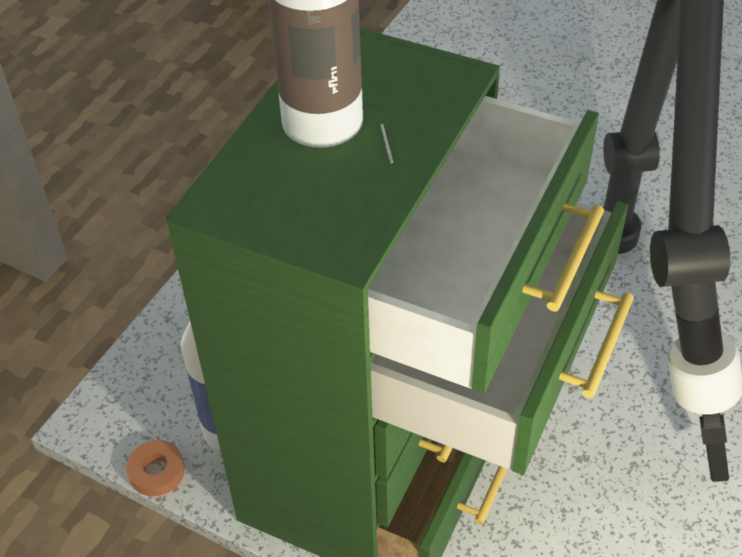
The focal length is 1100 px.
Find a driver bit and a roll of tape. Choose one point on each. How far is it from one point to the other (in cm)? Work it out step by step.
Driver bit: at (386, 143), depth ≈ 100.3 cm
Roll of tape: at (161, 479), depth ≈ 137.4 cm
Gap across the image ≈ 46.4 cm
Depth gap = 137.4 − 100.3 = 37.1 cm
Straight-line distance = √(gap across the image² + depth gap²) = √(46.4² + 37.1²) = 59.4 cm
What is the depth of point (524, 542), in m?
1.328
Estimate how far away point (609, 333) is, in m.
1.058
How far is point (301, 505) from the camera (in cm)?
124.3
